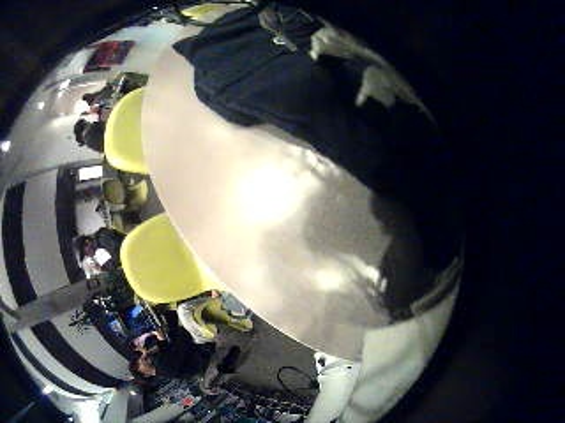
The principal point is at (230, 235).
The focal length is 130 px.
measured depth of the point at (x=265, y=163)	0.086m
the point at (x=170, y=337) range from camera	1.011m
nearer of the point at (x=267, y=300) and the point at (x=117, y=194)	the point at (x=267, y=300)
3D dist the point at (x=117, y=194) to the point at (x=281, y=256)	2.521m
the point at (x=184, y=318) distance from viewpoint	1.038m
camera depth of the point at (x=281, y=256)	0.097m
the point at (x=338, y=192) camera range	0.063m
